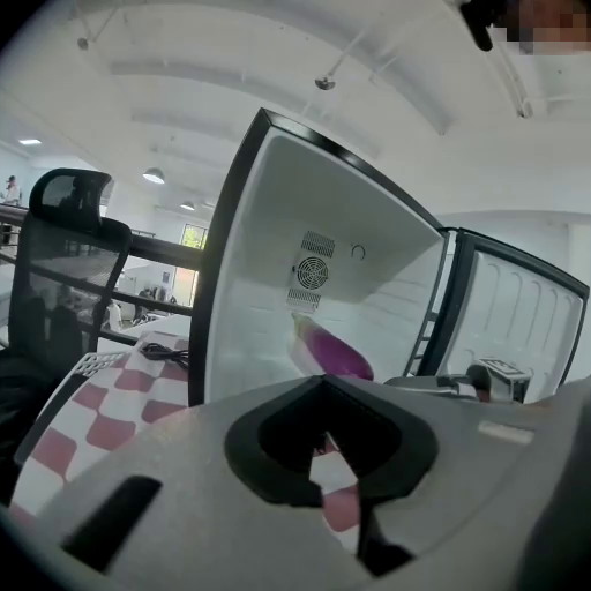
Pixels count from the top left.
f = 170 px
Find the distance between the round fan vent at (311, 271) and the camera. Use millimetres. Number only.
438

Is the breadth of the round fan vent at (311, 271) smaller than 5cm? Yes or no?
no

